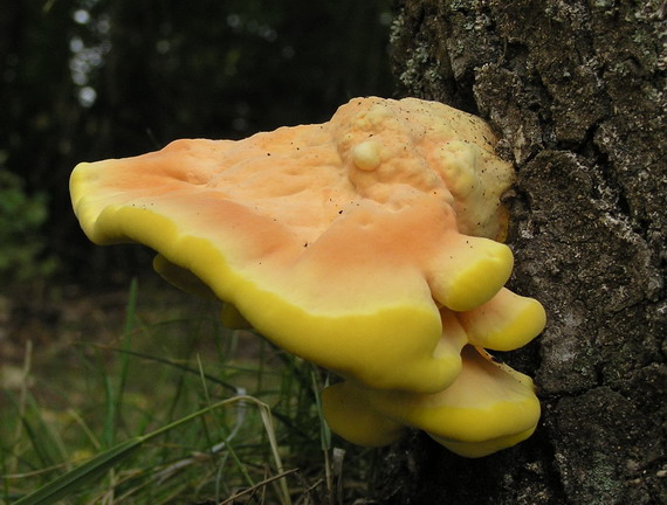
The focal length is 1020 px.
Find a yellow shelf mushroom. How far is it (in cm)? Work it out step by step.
Position in the image: (334, 237)
Edge pixels: (70, 185), (541, 308)
Size in the image = √((541 − 70)² + (308 − 185)²) = 487 px
Real size ≈ 23.0 cm
Distance = focal length × real size / size in the image = 1020 × 23.0 / 487 = 48.2 cm
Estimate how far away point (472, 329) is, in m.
0.495
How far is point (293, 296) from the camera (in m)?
0.440
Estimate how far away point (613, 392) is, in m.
0.539
